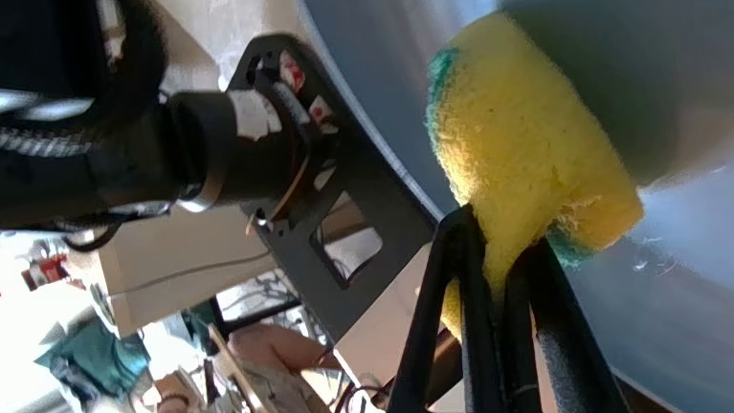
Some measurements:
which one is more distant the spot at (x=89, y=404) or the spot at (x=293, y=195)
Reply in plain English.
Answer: As for the spot at (x=89, y=404) and the spot at (x=293, y=195), the farther away is the spot at (x=89, y=404).
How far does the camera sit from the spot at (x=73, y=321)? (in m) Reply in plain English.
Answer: The spot at (x=73, y=321) has a depth from the camera of 4.03 m.
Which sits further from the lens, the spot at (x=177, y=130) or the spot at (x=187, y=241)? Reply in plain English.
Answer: As for the spot at (x=187, y=241) and the spot at (x=177, y=130), the farther away is the spot at (x=187, y=241).
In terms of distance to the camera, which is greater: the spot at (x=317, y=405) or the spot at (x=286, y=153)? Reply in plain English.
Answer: Of the spot at (x=317, y=405) and the spot at (x=286, y=153), the one sitting further away is the spot at (x=317, y=405).
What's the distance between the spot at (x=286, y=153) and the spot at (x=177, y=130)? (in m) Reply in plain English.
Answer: Going straight from the spot at (x=286, y=153) to the spot at (x=177, y=130) covers 0.08 m.
